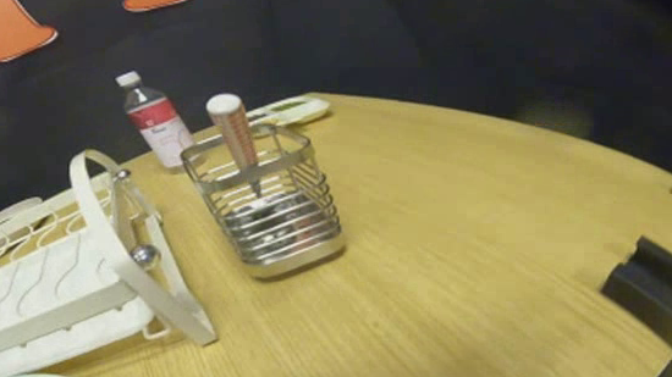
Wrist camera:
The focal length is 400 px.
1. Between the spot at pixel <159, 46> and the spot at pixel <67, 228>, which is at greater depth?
The spot at pixel <159, 46>
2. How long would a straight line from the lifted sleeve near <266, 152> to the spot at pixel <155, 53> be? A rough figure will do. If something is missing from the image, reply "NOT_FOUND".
NOT_FOUND
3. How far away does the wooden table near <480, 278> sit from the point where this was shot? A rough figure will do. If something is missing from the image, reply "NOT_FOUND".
Roughly 0.21 metres
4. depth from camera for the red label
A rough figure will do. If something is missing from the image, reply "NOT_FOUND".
Roughly 0.47 metres
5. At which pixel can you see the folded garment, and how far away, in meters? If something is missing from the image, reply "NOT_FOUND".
NOT_FOUND
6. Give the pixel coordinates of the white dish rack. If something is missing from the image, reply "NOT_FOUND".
<18, 301>
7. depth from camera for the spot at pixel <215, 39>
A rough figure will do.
Roughly 0.70 metres
